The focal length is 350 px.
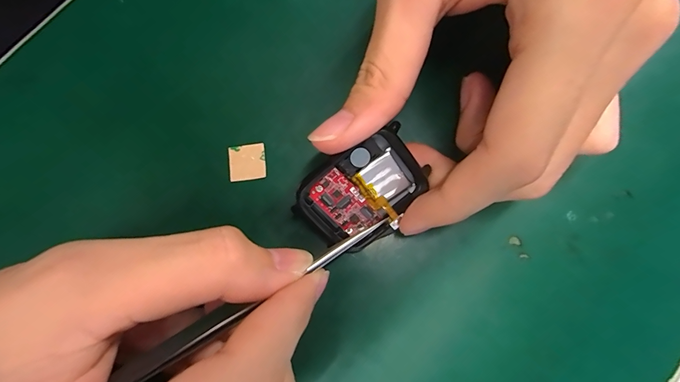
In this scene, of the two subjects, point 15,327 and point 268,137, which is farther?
point 268,137

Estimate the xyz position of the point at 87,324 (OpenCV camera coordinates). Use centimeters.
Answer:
(-6.1, 3.2, 8.4)

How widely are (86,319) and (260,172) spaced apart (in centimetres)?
7.9

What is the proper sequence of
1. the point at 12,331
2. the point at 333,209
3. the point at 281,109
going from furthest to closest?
the point at 281,109 > the point at 333,209 > the point at 12,331

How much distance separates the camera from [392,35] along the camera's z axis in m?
0.11

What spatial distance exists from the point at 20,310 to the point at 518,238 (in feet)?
0.52

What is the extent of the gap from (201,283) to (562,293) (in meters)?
0.14

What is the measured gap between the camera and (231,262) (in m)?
0.10

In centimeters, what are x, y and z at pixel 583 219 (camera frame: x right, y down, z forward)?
(10.0, 1.2, 14.3)

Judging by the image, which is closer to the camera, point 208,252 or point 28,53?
point 208,252

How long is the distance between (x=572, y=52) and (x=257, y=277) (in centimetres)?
10.2

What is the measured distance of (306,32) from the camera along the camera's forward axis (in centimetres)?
16.2

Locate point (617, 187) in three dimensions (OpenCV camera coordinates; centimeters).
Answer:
(11.6, -0.2, 14.5)

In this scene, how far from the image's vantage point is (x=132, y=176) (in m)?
0.14

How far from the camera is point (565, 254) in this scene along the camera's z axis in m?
0.14

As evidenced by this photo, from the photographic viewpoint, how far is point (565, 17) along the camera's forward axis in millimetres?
82

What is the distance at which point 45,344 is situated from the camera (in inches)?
3.19

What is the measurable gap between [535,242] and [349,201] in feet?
0.26

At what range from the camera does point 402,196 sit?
5.53 inches

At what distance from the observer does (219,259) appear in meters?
0.10

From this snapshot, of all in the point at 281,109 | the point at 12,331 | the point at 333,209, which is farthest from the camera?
the point at 281,109

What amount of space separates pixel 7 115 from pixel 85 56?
42 mm
